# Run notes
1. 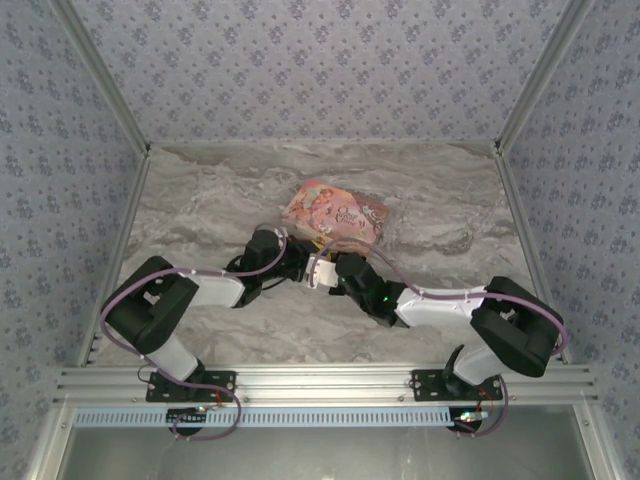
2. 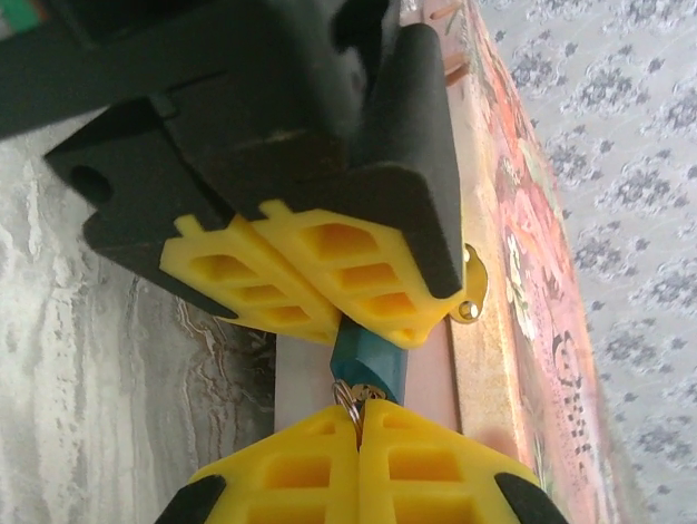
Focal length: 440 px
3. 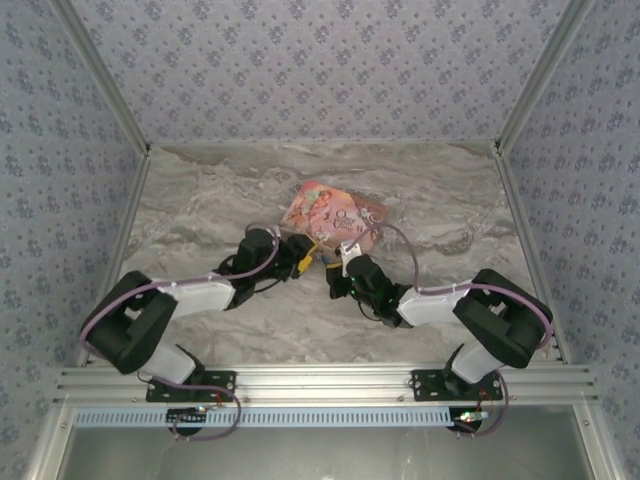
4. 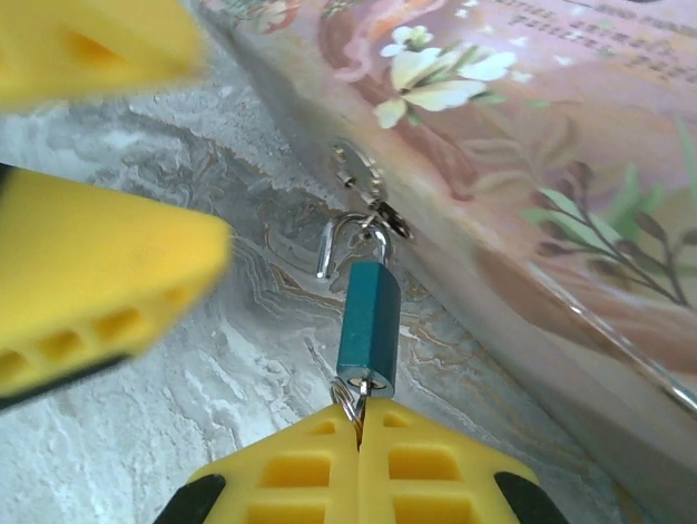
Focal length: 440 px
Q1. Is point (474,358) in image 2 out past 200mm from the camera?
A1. Nope.

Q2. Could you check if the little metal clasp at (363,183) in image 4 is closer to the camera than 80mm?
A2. Nope.

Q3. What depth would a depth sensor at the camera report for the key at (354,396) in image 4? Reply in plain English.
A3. About 88mm.

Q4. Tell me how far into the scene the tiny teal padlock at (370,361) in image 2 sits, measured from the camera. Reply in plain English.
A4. The tiny teal padlock at (370,361) in image 2 sits about 91mm away.

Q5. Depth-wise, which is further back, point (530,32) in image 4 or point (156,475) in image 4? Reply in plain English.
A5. Point (156,475) in image 4, I'd say.

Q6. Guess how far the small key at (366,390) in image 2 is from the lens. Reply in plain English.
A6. About 93mm.

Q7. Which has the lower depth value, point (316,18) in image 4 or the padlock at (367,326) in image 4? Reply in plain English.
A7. Pretty sure it's the padlock at (367,326) in image 4.

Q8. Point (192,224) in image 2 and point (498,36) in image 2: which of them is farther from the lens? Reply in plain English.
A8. Point (498,36) in image 2 is deeper.

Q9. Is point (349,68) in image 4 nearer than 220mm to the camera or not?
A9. Yep.

